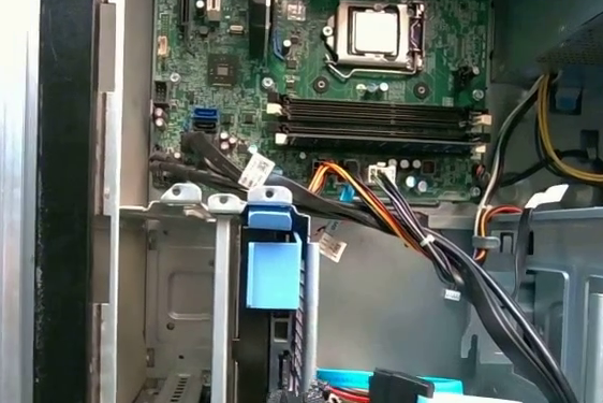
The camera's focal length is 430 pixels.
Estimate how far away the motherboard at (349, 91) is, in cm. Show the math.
Actual size: about 24.3 cm
Opposite edges: (153, 91), (485, 91)
Size in pixels = 485 - 153 = 332 px
Distance = focal length * actual size / size in pixels = 430 * 24.3 / 332 = 31.5 cm
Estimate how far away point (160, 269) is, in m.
0.315
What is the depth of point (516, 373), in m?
0.274
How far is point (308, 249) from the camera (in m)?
0.177
